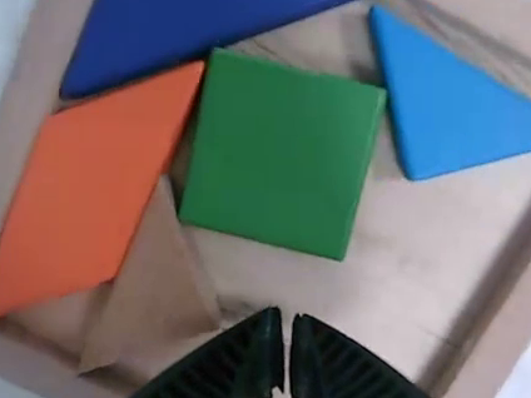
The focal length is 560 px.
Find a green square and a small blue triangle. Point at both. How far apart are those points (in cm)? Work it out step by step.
Green square: at (283, 143), depth ≈ 11.3 cm
Small blue triangle: at (458, 118), depth ≈ 11.3 cm
Difference across the image ≈ 3.5 cm
Depth difference = 11.3 − 11.3 = 0.0 cm
Distance = √(difference across the image² + depth difference²) = √(3.5² + 0.0²) = 3.5 cm
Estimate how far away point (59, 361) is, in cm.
13.1
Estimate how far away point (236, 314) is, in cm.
12.8
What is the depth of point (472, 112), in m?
0.113
